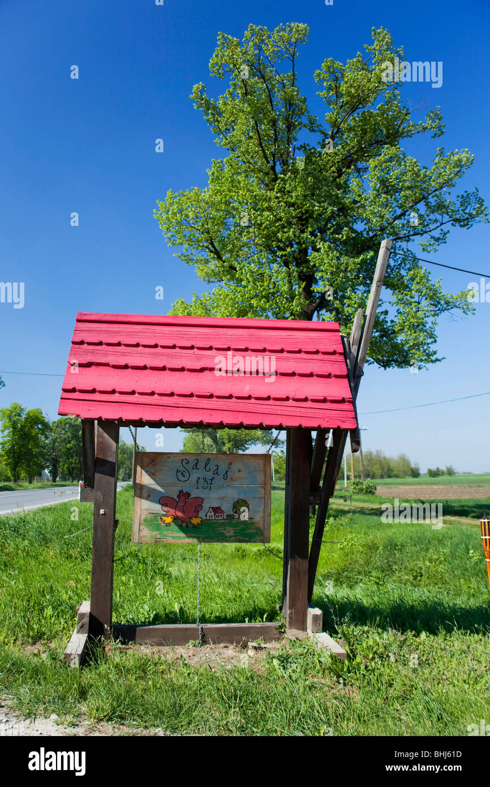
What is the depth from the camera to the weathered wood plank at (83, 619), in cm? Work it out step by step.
Edges: (84, 601), (81, 634)
Physical size across the line of sight ≈ 30.9 cm
Size in the image = sqrt((84 - 81)^2 + (634 - 601)^2) = 33 px
Focal length ≈ 470 px
Distance = focal length * physical size / size in the image = 470 * 30.9 / 33 = 440.1 cm
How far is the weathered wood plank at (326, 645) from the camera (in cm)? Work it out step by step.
Edges: (313, 632), (344, 660)
Physical size across the line of sight ≈ 38.0 cm
Size in the image = sqrt((344 - 313)^2 + (660 - 632)^2) = 42 px
Distance = focal length * physical size / size in the image = 470 * 38.0 / 42 = 425.2 cm
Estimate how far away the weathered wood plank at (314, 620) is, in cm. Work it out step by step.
Edges: (311, 604), (311, 632)
Physical size across the line of sight ≈ 28.1 cm
Size in the image = 632 - 604 = 28 px
Distance = focal length * physical size / size in the image = 470 * 28.1 / 28 = 471.7 cm
